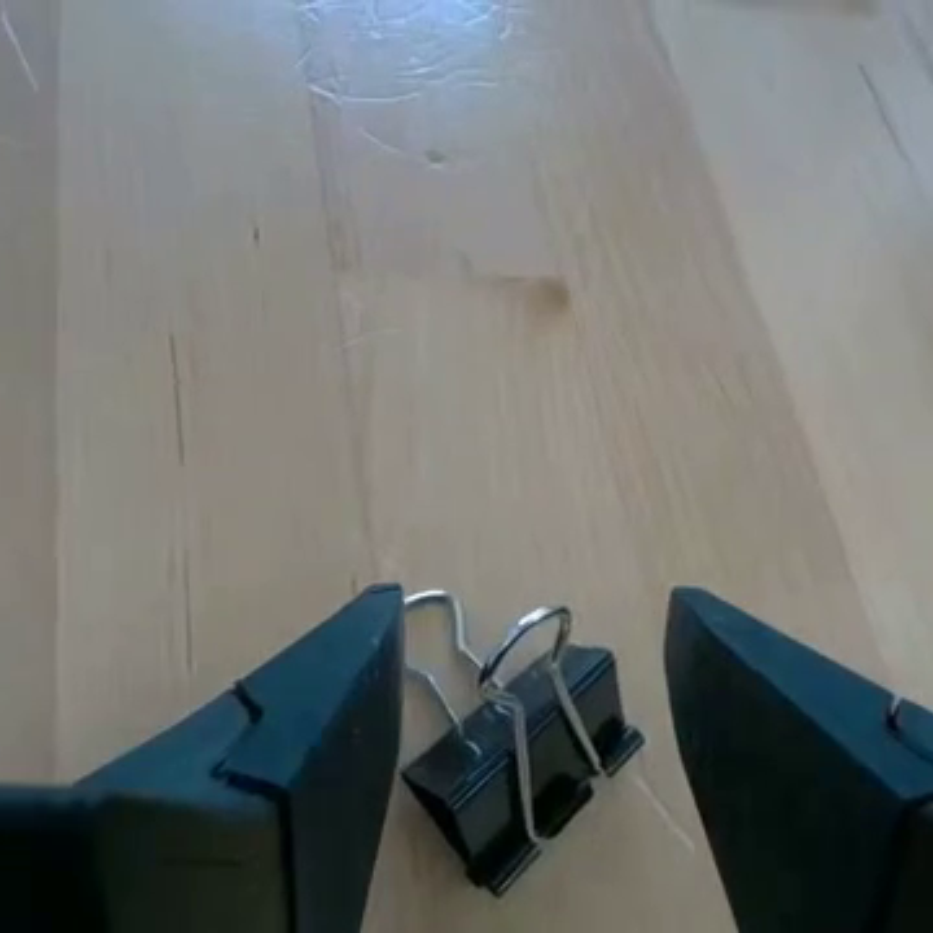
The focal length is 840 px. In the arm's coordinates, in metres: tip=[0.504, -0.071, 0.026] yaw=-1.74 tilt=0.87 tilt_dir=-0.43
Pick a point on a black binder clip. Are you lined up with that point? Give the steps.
Black binder clip: at (519, 747)
Where the gripper would land if it went straight down: (470, 672)
Gap right in the image: about 0.002 m
Gap up in the image: about -0.014 m
Image right, in the arm's axes = (cos(yaw), sin(yaw)) = (cos(-1.74), sin(-1.74)) = (-0.168, -0.986)
Image up, in the arm's axes = (-sin(yaw), cos(yaw)) = (0.986, -0.168)
Move = gap right * image right + gap up * image up = 0.002 * (-0.168, -0.986) + (-0.014) * (0.986, -0.168) = (-0.014, 0.000) m
New position = tip + move = (0.504, -0.071) + (-0.014, 0.000) = (0.490, -0.071) m
Length of the move = sqrt((-0.014)^2 + 0.000^2) = 0.014 m
Lined up (within 0.02 m)? 0.014 < 0.02, so yes
